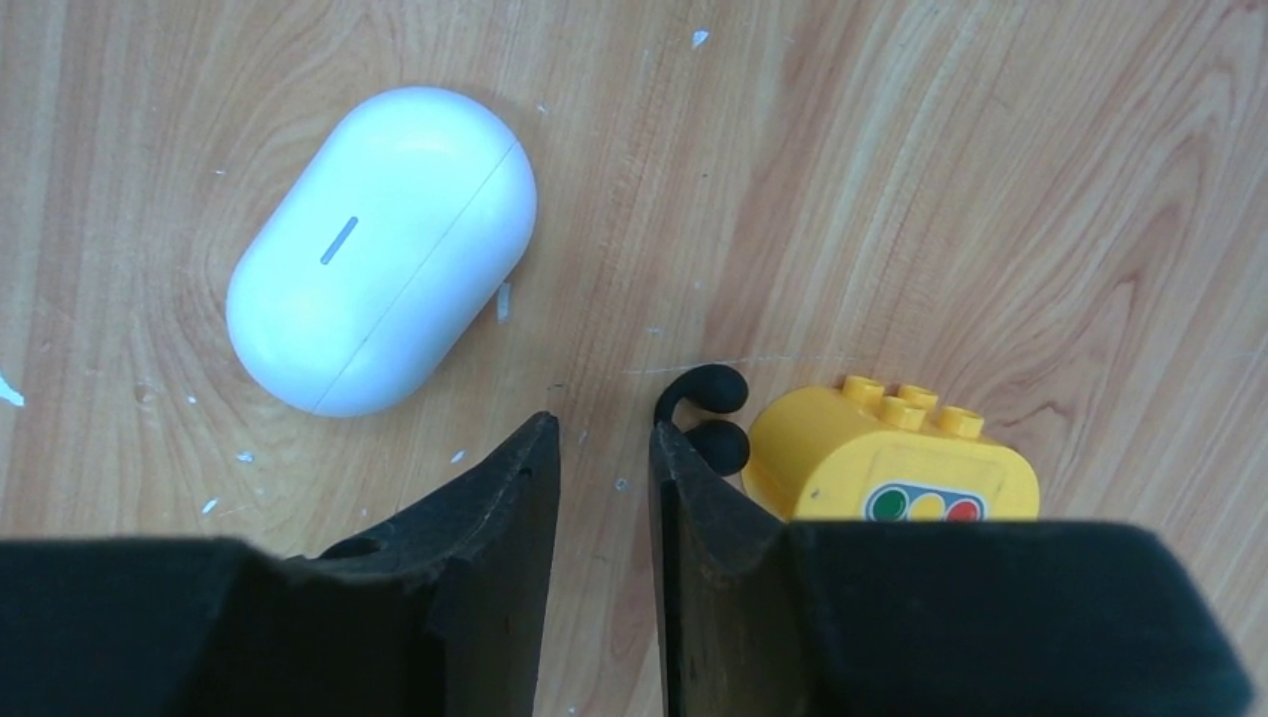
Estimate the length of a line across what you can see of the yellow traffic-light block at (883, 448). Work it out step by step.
Physical span ≈ 5.7 cm
Edge pixels: (753, 447), (1011, 450)
Apparent span = √((1011 − 753)² + (450 − 447)²) = 258 px
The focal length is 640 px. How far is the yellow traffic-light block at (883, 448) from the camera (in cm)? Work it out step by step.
Distance from the camera = focal length × physical span / apparent span = 640 × 5.7 / 258 = 14.1 cm
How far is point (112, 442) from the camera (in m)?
0.13
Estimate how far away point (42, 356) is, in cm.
12.6
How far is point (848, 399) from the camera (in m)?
0.15
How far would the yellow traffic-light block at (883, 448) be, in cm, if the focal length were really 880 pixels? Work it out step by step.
Distance from the camera = focal length × physical span / apparent span = 880 × 5.7 / 258 = 19.4 cm
